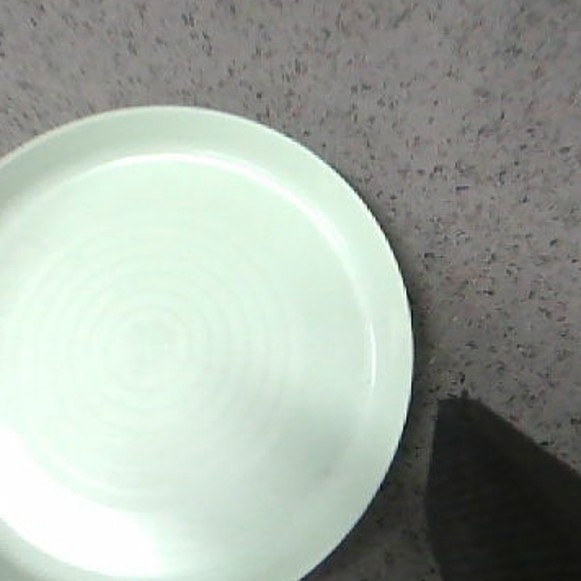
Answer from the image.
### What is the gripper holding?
Nothing

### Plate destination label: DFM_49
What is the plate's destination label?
The plate's destination label is DFM_49.

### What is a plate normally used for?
Serving food

### What forward advance puts the fingertips level with the mint-green plate at 147,368? Use cm. Round it.
16 cm.

### gripper has to go left to reach the mint-green plate at 147,368? Answer yes or no.
Yes.

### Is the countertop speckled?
Yes, the surface is covered in small speckles.

